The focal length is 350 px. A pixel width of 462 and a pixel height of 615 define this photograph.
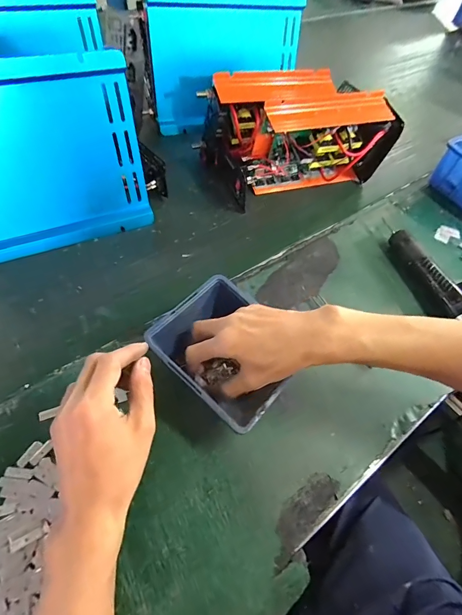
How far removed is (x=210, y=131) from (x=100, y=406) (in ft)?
1.637

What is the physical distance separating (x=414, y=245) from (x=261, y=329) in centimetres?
32.9

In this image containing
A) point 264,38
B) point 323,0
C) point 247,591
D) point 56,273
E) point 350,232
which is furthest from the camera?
point 323,0

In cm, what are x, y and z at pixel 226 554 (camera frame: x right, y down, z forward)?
(-0.4, 21.8, 30.9)

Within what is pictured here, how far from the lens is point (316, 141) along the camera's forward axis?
0.564 metres

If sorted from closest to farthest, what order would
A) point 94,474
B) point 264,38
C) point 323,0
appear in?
point 94,474
point 264,38
point 323,0

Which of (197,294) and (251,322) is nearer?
(251,322)

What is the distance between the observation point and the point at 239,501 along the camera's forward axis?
0.333m

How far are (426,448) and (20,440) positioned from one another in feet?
3.922

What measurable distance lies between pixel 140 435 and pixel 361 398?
0.850ft

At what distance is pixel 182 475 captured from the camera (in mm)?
340

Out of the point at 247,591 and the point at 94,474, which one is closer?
the point at 94,474

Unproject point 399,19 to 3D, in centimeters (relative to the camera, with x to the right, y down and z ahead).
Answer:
(71.5, -122.2, 148.4)

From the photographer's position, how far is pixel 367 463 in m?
0.365

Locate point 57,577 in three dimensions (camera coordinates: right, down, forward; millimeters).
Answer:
(-116, 181, 235)

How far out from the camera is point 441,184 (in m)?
0.639

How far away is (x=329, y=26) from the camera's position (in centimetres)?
165.9

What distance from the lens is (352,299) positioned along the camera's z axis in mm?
480

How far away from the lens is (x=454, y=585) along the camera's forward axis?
449 mm

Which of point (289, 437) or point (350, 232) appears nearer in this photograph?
point (289, 437)

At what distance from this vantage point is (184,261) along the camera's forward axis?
1.668ft

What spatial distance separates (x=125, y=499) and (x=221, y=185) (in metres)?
0.494

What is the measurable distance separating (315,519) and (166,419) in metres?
0.172
